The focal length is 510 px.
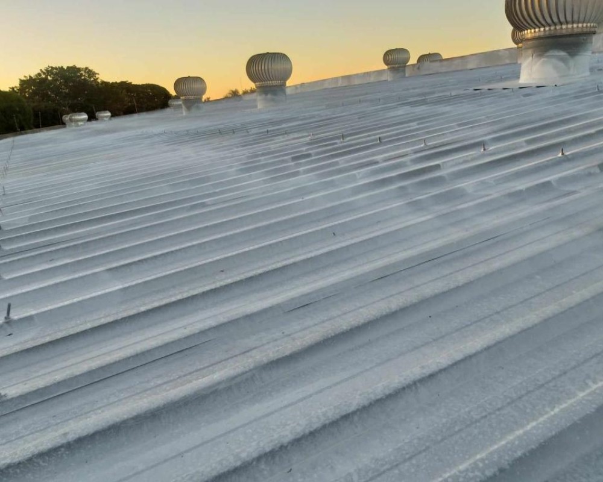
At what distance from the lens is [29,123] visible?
61531mm

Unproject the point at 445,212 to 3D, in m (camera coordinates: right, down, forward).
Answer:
(0.96, -0.19, 3.36)

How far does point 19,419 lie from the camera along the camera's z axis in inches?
73.8

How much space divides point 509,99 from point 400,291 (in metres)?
6.36

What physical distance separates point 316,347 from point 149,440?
73 cm

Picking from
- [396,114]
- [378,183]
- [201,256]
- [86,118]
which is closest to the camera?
[201,256]

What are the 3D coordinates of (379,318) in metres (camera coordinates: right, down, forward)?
(0.34, 0.34, 2.22)

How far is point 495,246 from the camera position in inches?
109

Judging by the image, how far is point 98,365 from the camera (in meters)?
2.11

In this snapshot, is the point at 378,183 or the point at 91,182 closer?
the point at 378,183

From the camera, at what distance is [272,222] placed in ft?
11.8

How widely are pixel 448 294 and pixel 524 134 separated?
340cm

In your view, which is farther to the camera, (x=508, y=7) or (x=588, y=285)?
(x=508, y=7)

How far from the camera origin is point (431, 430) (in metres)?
1.63

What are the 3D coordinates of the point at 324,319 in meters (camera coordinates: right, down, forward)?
(0.11, 0.35, 2.29)

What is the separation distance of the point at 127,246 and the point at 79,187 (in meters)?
2.93

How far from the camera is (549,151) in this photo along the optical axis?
14.3ft

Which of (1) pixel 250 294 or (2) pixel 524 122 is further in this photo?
(2) pixel 524 122

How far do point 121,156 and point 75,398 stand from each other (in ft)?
22.6

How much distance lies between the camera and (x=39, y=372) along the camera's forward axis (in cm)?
215

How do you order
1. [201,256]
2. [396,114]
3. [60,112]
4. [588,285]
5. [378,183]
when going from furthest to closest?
[60,112] → [396,114] → [378,183] → [201,256] → [588,285]

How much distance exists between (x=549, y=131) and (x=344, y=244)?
315 cm

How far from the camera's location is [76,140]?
13.7 meters
